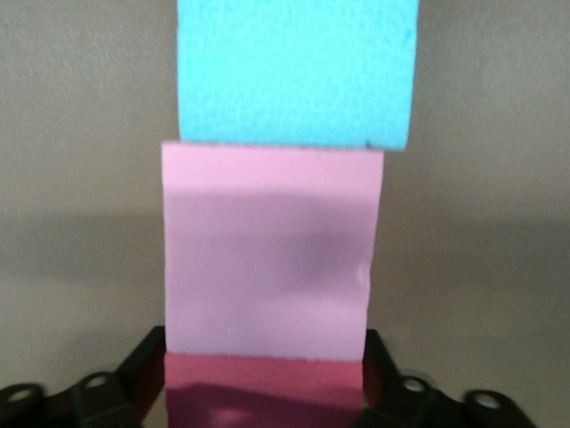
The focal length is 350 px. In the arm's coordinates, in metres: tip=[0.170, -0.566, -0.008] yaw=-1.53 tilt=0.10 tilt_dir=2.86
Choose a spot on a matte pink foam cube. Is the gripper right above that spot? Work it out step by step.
Matte pink foam cube: pixel (267, 259)
Where the gripper would land: (266, 347)
Gap right in the image ~ 0.008 m
Gap up in the image ~ 0.062 m
Image right, in the arm's axes = (cos(yaw), sin(yaw)) = (cos(-1.53), sin(-1.53)) = (0.041, -0.999)
Image up, in the arm's axes = (-sin(yaw), cos(yaw)) = (0.999, 0.041)
Move = gap right * image right + gap up * image up = 0.008 * (0.041, -0.999) + 0.062 * (0.999, 0.041) = (0.062, -0.005) m
New position = tip + move = (0.170, -0.566) + (0.062, -0.005) = (0.232, -0.571) m
Length of the move = sqrt(0.062**2 + (-0.005)**2) = 0.062 m
Lined up (within 0.02 m)? 0.062 >= 0.02, so no
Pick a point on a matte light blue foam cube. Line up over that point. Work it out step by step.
Matte light blue foam cube: pixel (299, 71)
Where the gripper would land: (266, 347)
Gap right in the image ~ 0.018 m
Gap up in the image ~ 0.112 m
Image right, in the arm's axes = (cos(yaw), sin(yaw)) = (cos(-1.53), sin(-1.53)) = (0.041, -0.999)
Image up, in the arm's axes = (-sin(yaw), cos(yaw)) = (0.999, 0.041)
Move = gap right * image right + gap up * image up = 0.018 * (0.041, -0.999) + 0.112 * (0.999, 0.041) = (0.113, -0.013) m
New position = tip + move = (0.170, -0.566) + (0.113, -0.013) = (0.283, -0.579) m
Length of the move = sqrt(0.113**2 + (-0.013)**2) = 0.114 m
Lined up already (within 0.02 m)? 0.114 >= 0.02, so no
